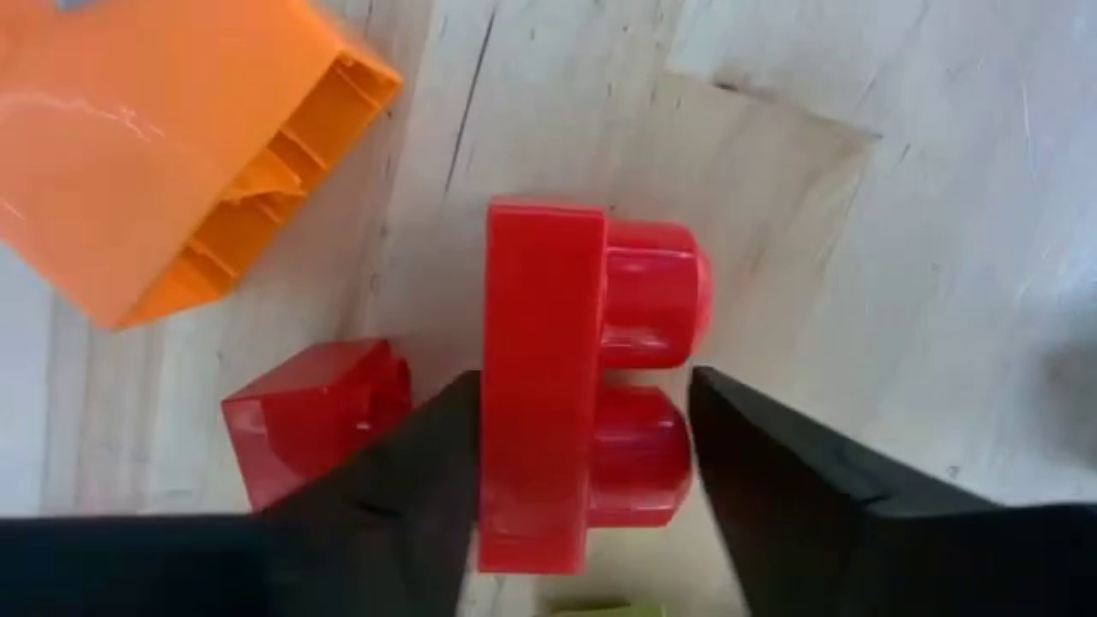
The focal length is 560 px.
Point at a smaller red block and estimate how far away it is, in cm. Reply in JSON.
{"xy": [317, 420], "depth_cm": 9.3}
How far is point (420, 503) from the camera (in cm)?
6.5
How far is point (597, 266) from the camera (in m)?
0.084
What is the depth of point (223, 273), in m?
0.116
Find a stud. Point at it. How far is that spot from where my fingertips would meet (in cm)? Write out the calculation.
Where the fingertips would meet: at (601, 400), depth ≈ 10.9 cm
Stud: at (669, 455), depth ≈ 9.7 cm
Forward = object depth - fingertip depth = 9.7 - 10.9 = -1.2 cm
Right of the fingertips ≈ 1.1 cm
Down from the fingertips ≈ 0.7 cm
Straight-line distance = sqrt(forward^2 + right^2 + down^2) = sqrt((-1.2)^2 + 1.1^2 + 0.7^2) = 1.8 cm
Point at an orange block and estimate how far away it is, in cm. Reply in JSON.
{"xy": [155, 155], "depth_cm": 8.6}
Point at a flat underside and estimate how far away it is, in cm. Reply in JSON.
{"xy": [485, 463], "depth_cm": 9.0}
